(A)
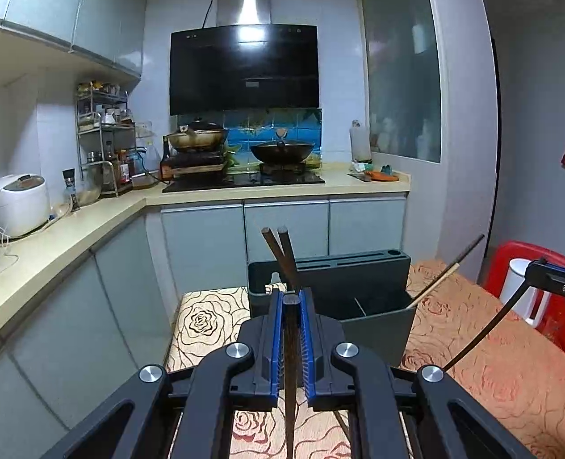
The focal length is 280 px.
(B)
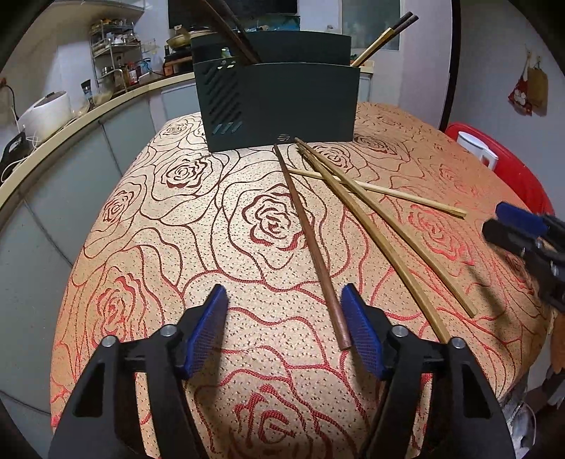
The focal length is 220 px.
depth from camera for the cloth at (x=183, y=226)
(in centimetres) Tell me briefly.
17.2 cm, roughly.
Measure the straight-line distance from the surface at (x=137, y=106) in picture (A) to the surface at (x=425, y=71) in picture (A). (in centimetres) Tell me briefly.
They're about 159.1 cm apart.
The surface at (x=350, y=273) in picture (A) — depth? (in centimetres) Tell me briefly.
Depth: 32.8 cm.
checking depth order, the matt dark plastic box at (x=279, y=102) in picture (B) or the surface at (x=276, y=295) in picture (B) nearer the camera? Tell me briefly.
Looks like the surface at (x=276, y=295) in picture (B).
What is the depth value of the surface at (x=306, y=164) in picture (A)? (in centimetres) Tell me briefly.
Roughly 151.6 cm from the viewpoint.
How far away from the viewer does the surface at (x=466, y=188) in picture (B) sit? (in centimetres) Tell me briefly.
21.4 cm or so.
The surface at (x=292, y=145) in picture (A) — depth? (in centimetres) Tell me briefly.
It's 122.6 cm away.
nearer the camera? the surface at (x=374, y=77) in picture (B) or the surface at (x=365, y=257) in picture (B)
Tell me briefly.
It looks like the surface at (x=365, y=257) in picture (B) is nearer.
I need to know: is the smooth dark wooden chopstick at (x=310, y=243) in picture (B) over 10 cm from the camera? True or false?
true
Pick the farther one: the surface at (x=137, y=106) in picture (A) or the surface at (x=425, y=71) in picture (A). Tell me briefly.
The more distant is the surface at (x=137, y=106) in picture (A).
